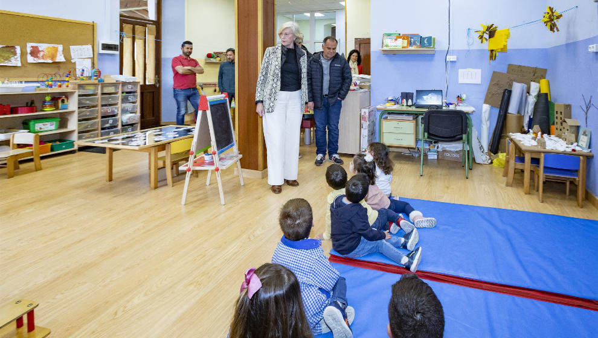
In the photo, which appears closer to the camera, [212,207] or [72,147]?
[212,207]

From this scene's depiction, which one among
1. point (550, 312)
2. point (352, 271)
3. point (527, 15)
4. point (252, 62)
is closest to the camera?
point (550, 312)

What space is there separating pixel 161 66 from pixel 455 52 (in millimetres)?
5923

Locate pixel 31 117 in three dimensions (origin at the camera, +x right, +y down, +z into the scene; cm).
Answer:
(-375, -72, 622)

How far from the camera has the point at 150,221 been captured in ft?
12.3

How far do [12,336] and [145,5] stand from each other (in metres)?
8.26

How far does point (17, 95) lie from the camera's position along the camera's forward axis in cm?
598

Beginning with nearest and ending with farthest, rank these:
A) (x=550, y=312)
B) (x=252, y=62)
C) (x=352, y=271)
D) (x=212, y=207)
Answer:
(x=550, y=312)
(x=352, y=271)
(x=212, y=207)
(x=252, y=62)

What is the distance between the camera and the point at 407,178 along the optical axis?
17.2 feet

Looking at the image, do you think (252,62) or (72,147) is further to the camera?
(72,147)

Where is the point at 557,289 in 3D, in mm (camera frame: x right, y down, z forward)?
(1427, 664, 2451)

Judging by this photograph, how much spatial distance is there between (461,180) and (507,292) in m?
2.79

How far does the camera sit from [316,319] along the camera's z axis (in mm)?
2064

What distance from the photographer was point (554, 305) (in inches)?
91.6

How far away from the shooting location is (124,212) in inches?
155

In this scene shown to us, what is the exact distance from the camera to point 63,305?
7.93ft

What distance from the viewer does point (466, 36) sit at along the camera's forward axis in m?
6.17

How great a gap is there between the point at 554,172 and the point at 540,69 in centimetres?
216

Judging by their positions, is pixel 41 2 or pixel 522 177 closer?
pixel 522 177

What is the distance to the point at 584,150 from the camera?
422 centimetres

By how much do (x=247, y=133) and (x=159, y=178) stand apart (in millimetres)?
1167

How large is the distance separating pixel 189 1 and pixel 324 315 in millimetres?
8951

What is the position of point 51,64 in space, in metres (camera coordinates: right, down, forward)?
(-3.60, -1.51, 6.46)
